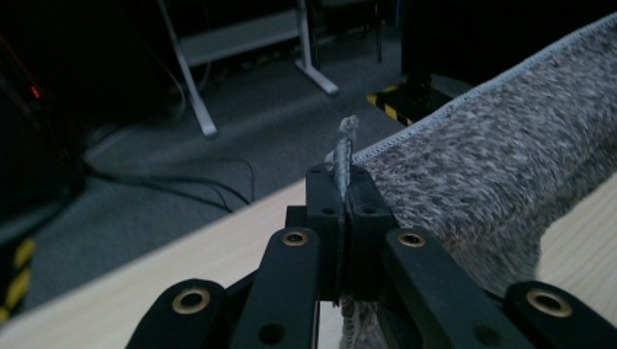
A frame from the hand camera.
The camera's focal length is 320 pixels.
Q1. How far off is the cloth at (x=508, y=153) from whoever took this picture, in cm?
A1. It's 14 centimeters away.

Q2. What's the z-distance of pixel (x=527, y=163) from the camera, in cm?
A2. Maybe 14 centimeters.

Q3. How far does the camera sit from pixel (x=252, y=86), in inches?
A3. It's about 80 inches away.

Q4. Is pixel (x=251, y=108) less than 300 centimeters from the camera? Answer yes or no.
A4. Yes.

